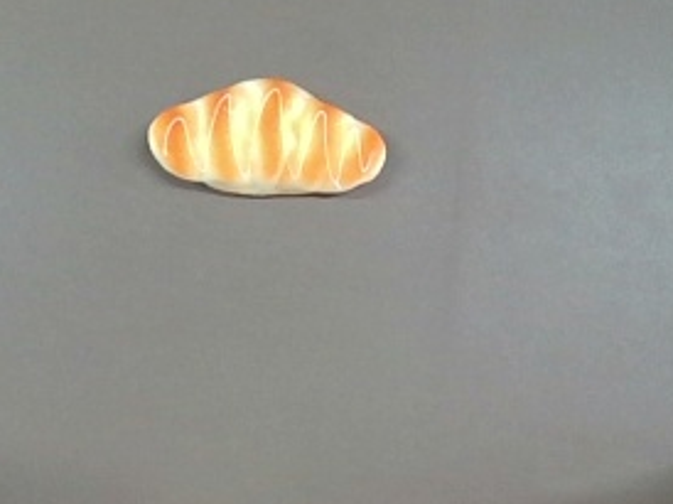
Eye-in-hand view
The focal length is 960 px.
[request] depth of the spot at column 335, row 502
[reply] It's about 56.0 centimeters away.
[request] Depth reading at the spot at column 423, row 483?
[reply] The camera is 56.3 centimeters from the spot at column 423, row 483.
[request] Need depth of the spot at column 195, row 436 from the camera.
[reply] 55.9 centimeters or so.
[request] What depth would a depth sensor at the camera report for the spot at column 514, row 311?
[reply] It's about 57.3 centimeters away.
